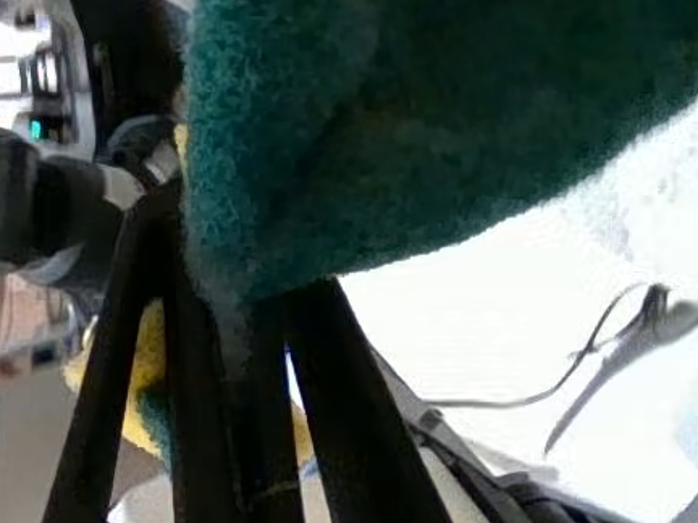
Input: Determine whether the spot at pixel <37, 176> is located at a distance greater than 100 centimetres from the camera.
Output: No
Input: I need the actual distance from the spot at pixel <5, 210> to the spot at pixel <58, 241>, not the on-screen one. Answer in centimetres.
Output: 4.9
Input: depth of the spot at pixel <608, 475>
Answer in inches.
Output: 50.0
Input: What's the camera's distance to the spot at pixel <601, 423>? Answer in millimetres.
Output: 1264
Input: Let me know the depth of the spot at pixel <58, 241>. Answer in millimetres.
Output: 608
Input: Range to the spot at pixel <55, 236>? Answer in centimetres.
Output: 60.7
